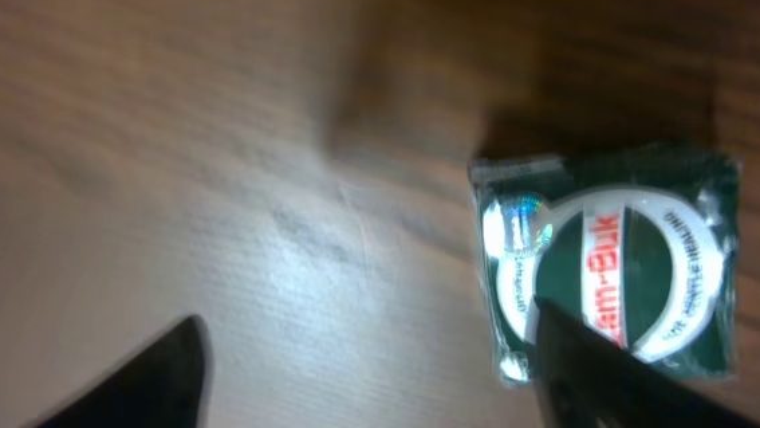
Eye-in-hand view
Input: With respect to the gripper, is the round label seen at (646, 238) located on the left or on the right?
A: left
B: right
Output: B
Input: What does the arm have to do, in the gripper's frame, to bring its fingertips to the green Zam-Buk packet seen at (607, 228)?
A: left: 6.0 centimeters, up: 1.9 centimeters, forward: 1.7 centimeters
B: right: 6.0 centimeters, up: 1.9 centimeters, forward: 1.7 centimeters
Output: B
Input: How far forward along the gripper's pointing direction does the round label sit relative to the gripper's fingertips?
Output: 1.6 centimeters.
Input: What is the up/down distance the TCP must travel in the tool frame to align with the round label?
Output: Up: 1.7 centimeters.
